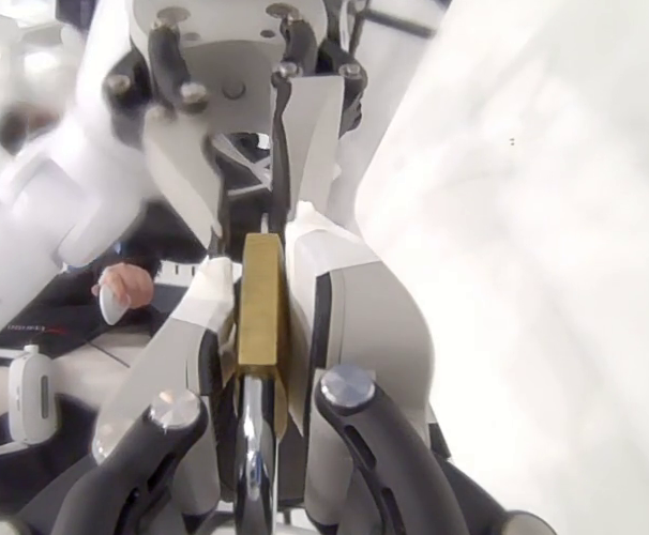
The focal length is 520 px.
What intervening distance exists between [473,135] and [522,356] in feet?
0.58

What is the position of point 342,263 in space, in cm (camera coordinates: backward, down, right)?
(-9.7, -0.1, 0.3)

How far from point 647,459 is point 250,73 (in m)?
0.25

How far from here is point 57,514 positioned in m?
0.07

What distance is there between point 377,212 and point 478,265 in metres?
0.17

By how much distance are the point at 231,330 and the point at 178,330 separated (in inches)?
0.41

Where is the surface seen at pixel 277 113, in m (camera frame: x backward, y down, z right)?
(-0.155, -0.046, -0.014)

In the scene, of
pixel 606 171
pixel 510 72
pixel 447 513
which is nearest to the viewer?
pixel 447 513

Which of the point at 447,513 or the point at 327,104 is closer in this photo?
the point at 447,513

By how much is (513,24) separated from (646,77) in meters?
0.13

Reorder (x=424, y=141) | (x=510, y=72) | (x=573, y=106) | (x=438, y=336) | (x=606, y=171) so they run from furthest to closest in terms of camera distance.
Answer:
(x=424, y=141)
(x=438, y=336)
(x=510, y=72)
(x=573, y=106)
(x=606, y=171)

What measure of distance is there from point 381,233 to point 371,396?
45.6cm

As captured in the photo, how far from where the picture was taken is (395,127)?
52.8cm

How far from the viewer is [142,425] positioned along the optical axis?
0.257ft

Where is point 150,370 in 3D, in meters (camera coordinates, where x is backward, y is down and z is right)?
(-0.091, 0.019, -0.032)

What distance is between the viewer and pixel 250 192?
0.462 feet

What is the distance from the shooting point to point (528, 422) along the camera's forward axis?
32.3cm

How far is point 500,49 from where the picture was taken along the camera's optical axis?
39.7cm

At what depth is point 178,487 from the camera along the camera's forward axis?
7.7 cm

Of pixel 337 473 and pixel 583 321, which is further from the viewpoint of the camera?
pixel 583 321

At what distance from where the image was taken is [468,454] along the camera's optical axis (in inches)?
14.48

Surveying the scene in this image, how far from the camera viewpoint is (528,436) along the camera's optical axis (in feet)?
1.06

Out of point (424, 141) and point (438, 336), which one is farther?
point (424, 141)
